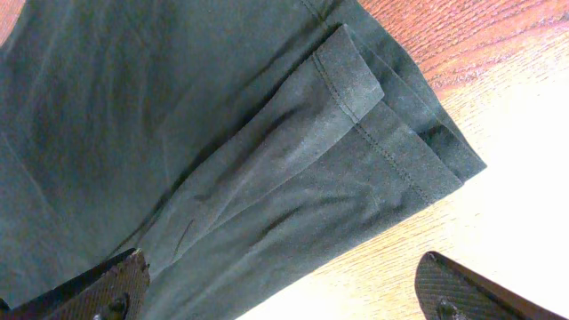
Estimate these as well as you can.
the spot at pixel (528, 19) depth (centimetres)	15.8
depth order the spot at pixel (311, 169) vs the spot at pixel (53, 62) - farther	spot at pixel (53, 62)
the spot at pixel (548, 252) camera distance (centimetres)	17.8
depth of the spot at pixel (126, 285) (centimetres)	8.3
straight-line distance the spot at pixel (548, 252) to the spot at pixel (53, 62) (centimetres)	43.1
